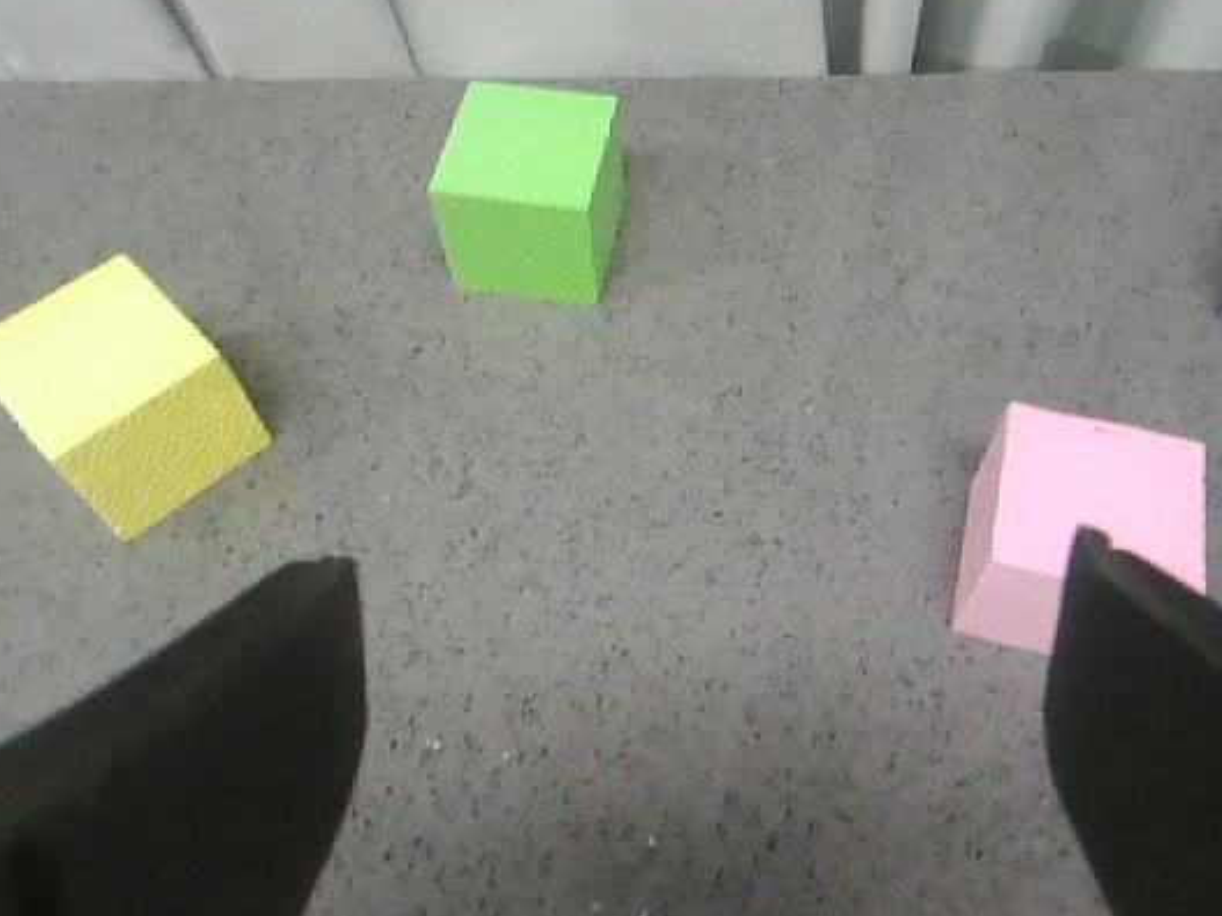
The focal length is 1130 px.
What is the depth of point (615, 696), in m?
0.375
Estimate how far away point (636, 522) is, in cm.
41.1
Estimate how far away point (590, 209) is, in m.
0.422
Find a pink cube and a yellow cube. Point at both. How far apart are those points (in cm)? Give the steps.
Pink cube: pixel (1058, 471), depth: about 35.7 cm
Yellow cube: pixel (105, 374), depth: about 37.1 cm
Gap across the image: about 30.6 cm
Depth gap = 37.1 - 35.7 = 1.4 cm
Straight-line distance = sqrt(gap across the image^2 + depth gap^2) = sqrt(30.6^2 + 1.4^2) = 30.6 cm
